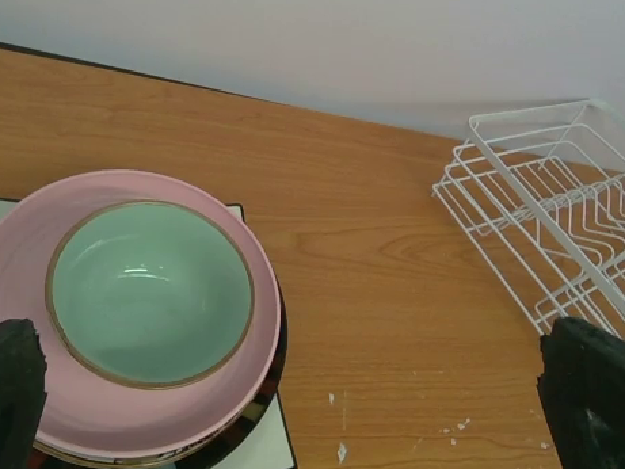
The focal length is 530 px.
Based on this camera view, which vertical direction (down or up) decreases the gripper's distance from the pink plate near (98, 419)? down
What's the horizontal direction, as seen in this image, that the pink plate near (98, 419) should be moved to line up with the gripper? right
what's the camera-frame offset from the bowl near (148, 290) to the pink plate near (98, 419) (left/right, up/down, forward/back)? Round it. left 2 cm, down 6 cm and back 4 cm
